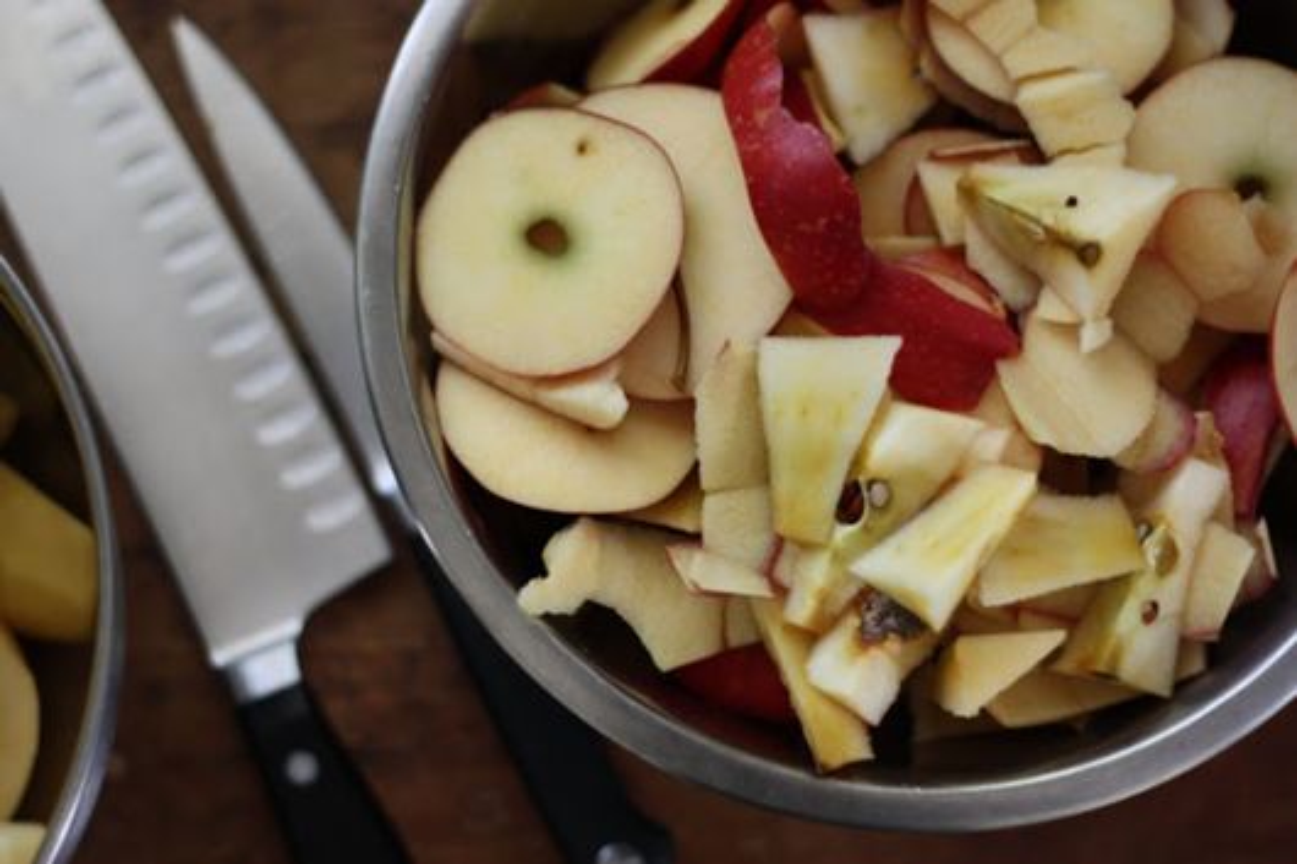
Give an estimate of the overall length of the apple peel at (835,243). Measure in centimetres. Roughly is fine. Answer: roughly 9 centimetres
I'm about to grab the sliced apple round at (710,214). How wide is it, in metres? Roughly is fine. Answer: roughly 0.06 metres
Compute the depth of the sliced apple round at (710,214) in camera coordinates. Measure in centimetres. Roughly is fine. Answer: roughly 62 centimetres
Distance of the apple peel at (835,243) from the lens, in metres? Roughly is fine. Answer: roughly 0.60 metres
